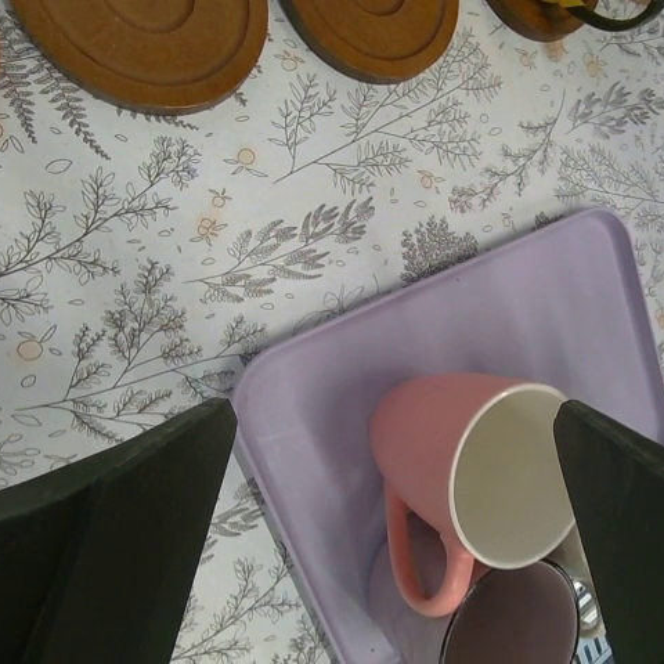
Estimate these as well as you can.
Please estimate how far the pink cup near (462, 441) lies ahead of the gripper tips along its pointing axis.
2.5 cm
Does reaching the pink cup near (462, 441) mean moving the hand left or right?
right
Along the tool's pointing axis, how far past the tip is the lavender tray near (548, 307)?
17.4 cm
How far do the arm's fingertips sit from the coaster near (168, 56)?
20.6 cm
Which way should I jog the tool to line it up with the lavender tray, left or right?
right
